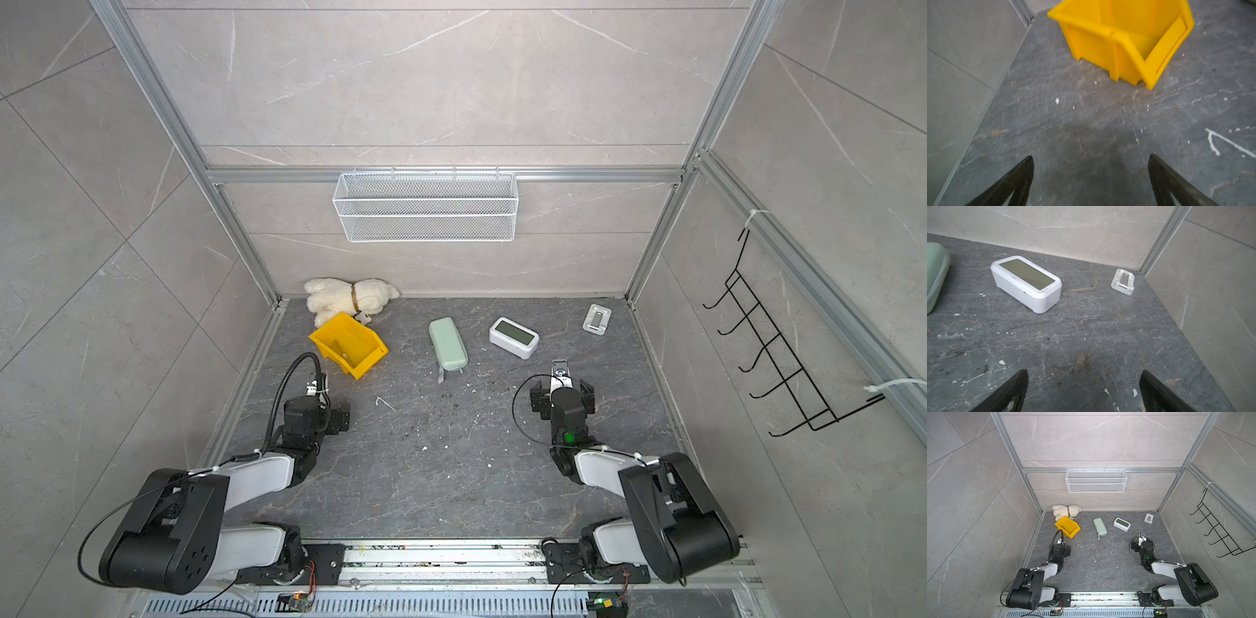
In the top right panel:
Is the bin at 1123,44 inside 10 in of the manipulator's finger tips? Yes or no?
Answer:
Yes
